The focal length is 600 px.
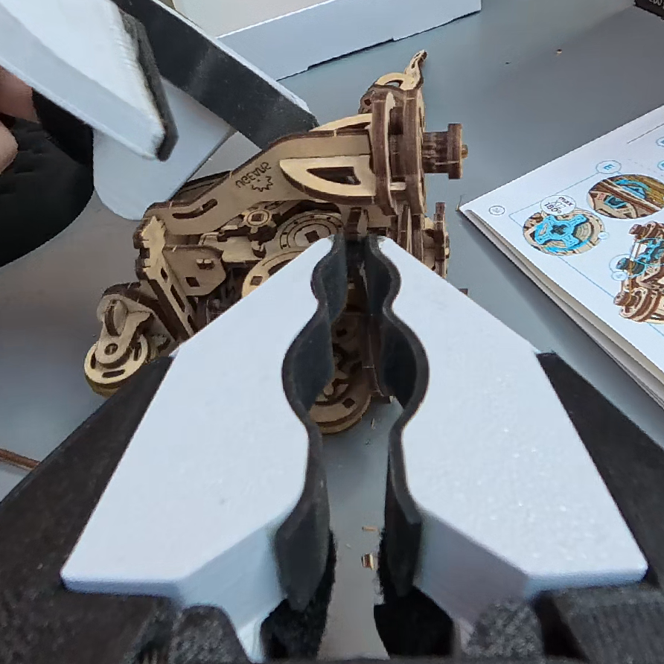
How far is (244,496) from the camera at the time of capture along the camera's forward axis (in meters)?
0.07

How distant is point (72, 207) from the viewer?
0.30 metres

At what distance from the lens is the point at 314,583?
82mm

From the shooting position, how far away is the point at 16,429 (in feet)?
0.76

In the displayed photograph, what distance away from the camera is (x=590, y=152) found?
9.90 inches

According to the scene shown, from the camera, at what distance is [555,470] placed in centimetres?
7.6

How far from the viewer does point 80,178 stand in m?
0.30

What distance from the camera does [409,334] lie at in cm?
10.0

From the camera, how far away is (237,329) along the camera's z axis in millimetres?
102
